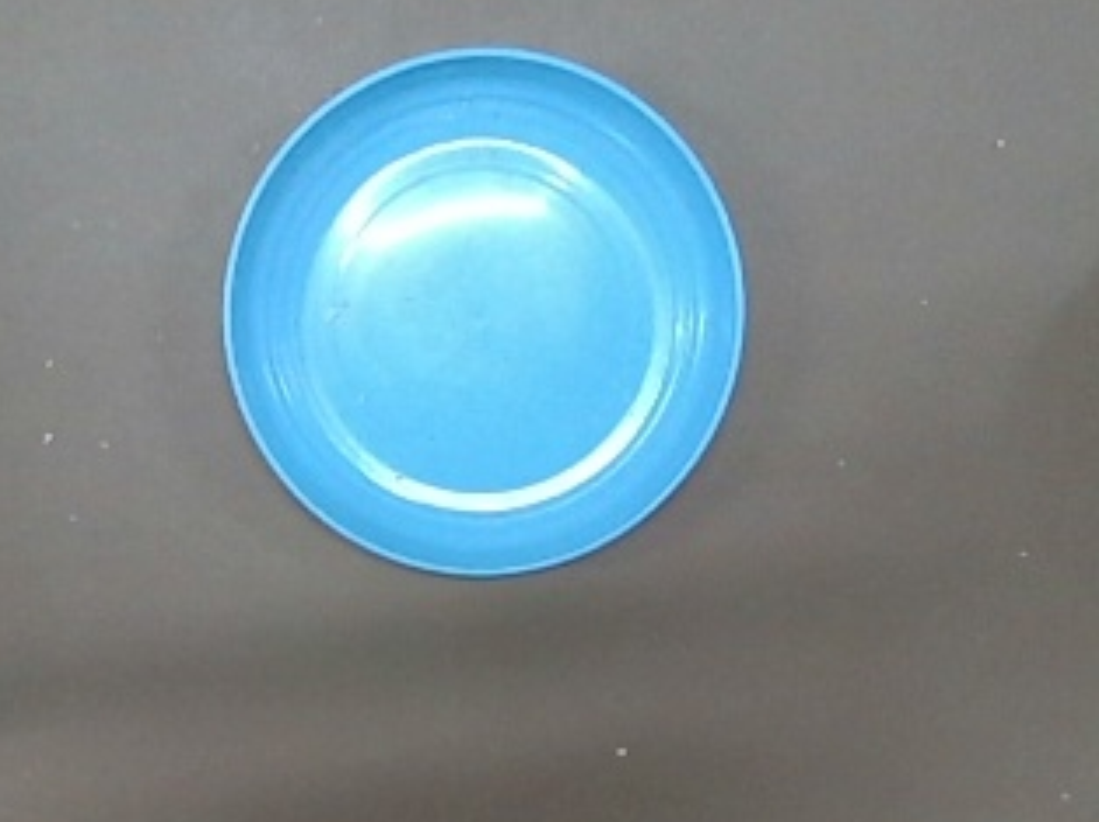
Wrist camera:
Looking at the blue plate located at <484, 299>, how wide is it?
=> 198 millimetres.
